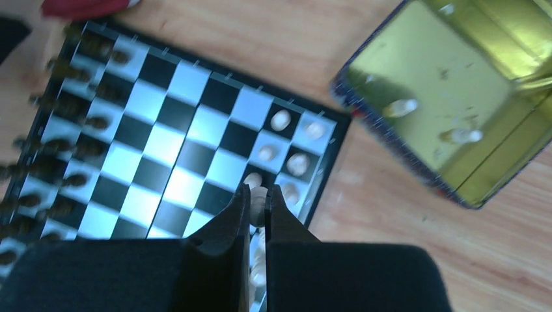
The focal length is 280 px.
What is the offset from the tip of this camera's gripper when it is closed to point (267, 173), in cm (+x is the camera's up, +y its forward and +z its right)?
(0.1, 11.9, 0.1)

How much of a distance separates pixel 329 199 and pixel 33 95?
318 mm

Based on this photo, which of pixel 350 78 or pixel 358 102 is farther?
pixel 350 78

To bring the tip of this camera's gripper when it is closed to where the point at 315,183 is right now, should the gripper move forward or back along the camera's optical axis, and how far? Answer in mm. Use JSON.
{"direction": "forward", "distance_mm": 120}

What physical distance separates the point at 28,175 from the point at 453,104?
0.422 metres

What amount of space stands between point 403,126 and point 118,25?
29.5 centimetres

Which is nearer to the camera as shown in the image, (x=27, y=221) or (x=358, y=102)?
(x=358, y=102)

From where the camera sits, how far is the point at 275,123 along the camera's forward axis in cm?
26.3

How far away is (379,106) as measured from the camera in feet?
0.920

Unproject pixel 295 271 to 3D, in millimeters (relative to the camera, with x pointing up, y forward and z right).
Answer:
(-13, 31, 3)

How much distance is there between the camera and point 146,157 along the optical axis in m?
0.266

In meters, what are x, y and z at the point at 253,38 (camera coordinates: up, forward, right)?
(0.116, 0.281, -0.020)

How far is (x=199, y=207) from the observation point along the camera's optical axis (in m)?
0.268

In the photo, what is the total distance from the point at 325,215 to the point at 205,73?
0.183 m

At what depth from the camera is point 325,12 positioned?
0.920 ft

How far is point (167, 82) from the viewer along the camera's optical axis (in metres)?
0.265

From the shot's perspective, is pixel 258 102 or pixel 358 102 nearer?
pixel 358 102

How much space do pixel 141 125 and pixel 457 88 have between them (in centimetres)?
31.3

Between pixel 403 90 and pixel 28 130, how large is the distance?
0.382m

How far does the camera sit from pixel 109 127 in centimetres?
26.5

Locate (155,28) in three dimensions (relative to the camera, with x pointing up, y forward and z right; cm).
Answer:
(12.6, 27.9, -11.9)

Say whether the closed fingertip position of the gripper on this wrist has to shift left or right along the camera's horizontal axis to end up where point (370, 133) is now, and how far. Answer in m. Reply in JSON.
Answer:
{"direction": "right", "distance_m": 0.101}

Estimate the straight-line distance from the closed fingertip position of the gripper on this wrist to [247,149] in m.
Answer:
0.122

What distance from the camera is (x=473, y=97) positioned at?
0.279m

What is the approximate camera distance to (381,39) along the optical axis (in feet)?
0.919
